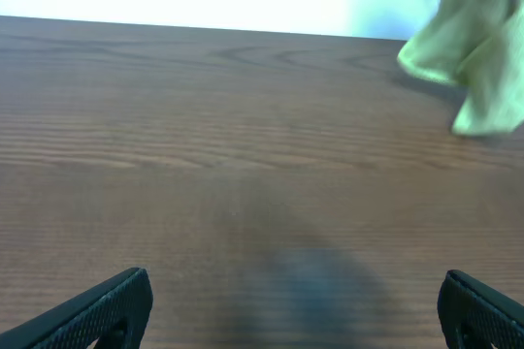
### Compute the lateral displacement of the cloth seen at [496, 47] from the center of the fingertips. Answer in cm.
22.1 cm right.

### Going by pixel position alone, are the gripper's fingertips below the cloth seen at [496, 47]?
Yes.

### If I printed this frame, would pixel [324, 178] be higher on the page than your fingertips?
Yes.

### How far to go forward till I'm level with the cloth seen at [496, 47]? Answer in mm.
295 mm.

